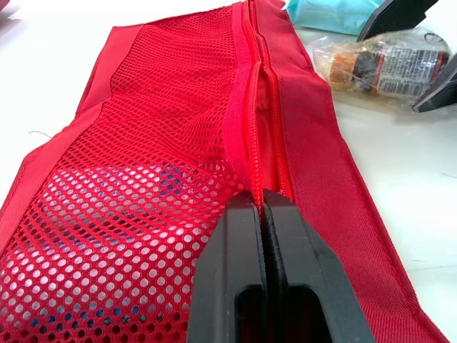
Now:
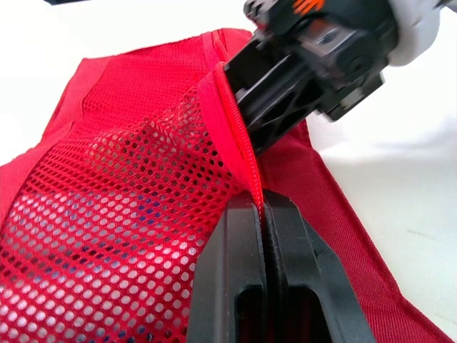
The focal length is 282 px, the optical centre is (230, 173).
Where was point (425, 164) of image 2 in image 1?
out of view
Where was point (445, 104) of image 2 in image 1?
out of view
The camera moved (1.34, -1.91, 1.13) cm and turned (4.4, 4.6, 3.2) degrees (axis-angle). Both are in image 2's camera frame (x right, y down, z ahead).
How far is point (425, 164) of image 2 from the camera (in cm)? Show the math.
Same point in image 1: out of view, so can't triangulate
Estimated depth ≈ 15.3 cm
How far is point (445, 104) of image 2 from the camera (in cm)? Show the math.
Same point in image 1: out of view, so can't triangulate
Estimated depth ≈ 18.6 cm
